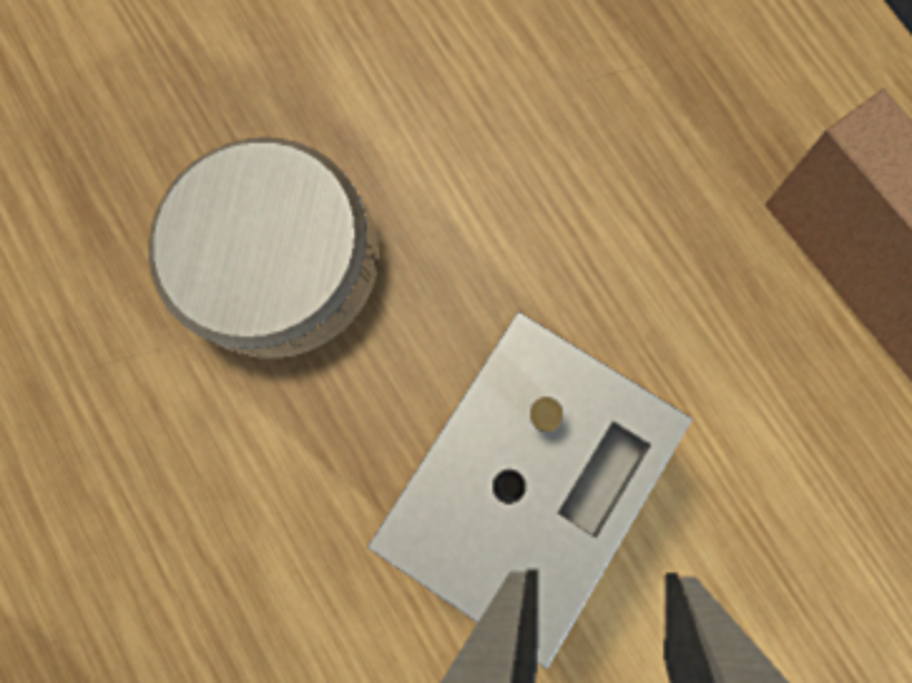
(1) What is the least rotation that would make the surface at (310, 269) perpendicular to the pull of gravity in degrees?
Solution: 0°.
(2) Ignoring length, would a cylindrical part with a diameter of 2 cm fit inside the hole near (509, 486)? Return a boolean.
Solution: False
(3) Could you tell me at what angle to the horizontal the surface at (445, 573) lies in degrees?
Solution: 0°.
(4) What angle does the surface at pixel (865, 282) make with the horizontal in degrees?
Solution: 90°.
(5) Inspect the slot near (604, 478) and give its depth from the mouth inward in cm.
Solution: 2 cm.
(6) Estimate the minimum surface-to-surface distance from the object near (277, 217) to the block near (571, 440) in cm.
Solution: 6 cm.
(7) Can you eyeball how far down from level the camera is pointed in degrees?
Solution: 79°.
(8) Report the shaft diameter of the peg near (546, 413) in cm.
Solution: 1 cm.
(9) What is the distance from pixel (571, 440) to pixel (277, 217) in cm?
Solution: 15 cm.
